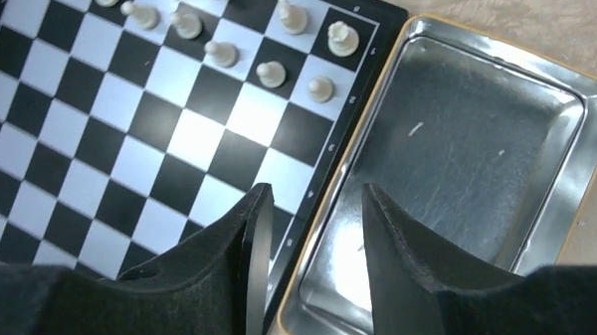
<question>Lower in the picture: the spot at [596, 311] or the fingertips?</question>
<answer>The spot at [596, 311]</answer>
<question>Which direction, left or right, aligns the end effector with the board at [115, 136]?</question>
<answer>Left</answer>
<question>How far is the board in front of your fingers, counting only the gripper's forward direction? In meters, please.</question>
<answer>0.106 m</answer>
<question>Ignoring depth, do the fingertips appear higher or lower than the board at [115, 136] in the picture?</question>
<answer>Lower</answer>
